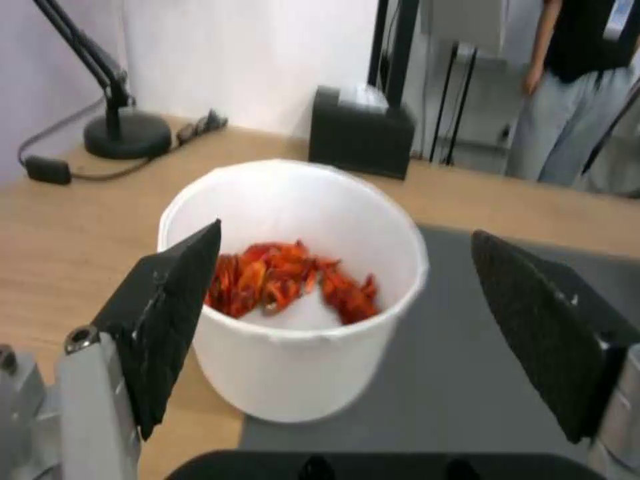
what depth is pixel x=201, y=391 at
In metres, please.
0.274 m or so.

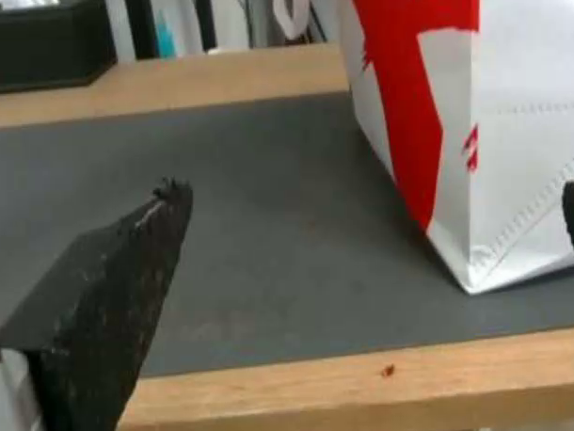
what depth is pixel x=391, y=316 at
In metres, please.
0.310 m or so.

